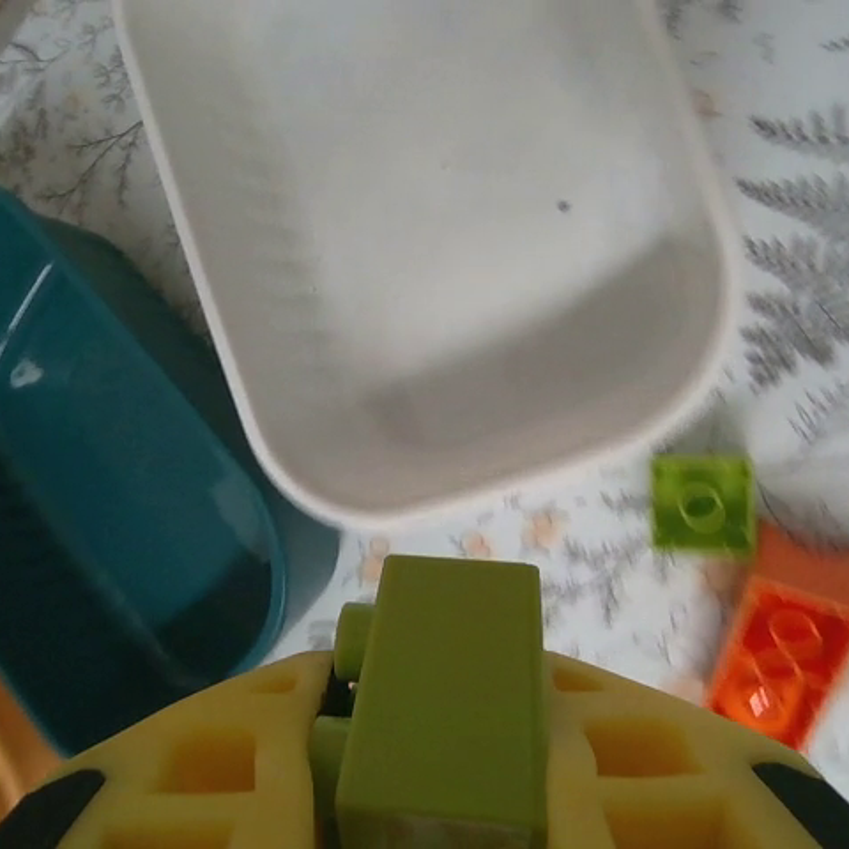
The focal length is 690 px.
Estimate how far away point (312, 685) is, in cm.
7.9
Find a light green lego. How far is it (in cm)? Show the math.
Pixel: (704, 513)
Edge pixels: (703, 553), (706, 458)
Span in pixels = √((706 - 703)² + (553 - 458)²) = 95 px
Physical span ≈ 3.2 cm
Depth = focal length × physical span / span in pixels = 690 × 3.2 / 95 = 23.2 cm
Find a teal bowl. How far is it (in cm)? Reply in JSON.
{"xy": [52, 446], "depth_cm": 36.4}
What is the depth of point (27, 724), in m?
0.315
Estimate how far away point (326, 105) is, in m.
0.284
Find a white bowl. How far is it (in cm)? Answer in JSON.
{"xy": [457, 234], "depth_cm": 26.8}
